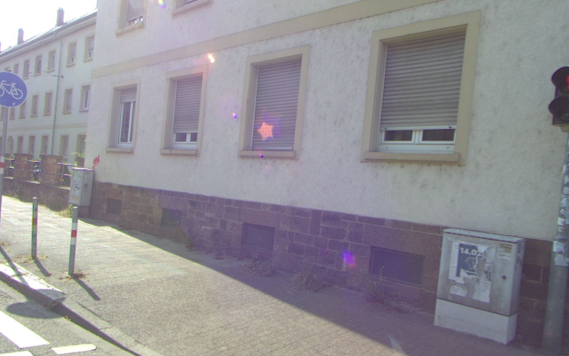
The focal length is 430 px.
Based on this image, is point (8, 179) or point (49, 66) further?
point (49, 66)

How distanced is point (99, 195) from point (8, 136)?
32297 millimetres

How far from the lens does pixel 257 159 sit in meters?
7.73

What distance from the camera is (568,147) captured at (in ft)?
15.0

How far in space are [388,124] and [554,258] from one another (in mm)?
2699

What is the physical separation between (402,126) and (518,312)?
2694 millimetres

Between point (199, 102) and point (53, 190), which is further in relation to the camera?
point (53, 190)

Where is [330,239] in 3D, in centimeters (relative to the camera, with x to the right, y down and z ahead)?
(69, 89, 649)

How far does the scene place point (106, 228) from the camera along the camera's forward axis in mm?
10328

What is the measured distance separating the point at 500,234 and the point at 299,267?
3.05 metres

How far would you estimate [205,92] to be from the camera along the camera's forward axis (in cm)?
891

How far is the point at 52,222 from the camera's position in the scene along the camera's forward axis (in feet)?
34.8

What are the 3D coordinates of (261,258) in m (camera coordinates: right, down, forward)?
(-0.40, 1.33, 7.37)

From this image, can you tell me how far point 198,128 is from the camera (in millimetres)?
9001

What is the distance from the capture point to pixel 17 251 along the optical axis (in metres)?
7.06

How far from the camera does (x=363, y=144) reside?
6.30 meters

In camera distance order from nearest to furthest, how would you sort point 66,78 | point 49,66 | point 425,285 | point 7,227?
1. point 425,285
2. point 7,227
3. point 66,78
4. point 49,66

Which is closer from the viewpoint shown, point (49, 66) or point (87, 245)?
point (87, 245)

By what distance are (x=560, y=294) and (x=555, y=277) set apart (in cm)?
16

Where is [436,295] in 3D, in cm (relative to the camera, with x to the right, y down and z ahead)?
(189, 140, 530)

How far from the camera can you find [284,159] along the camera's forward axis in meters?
7.32

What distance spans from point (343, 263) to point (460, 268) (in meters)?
1.88

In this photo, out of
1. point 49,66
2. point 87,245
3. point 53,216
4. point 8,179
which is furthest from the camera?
point 49,66
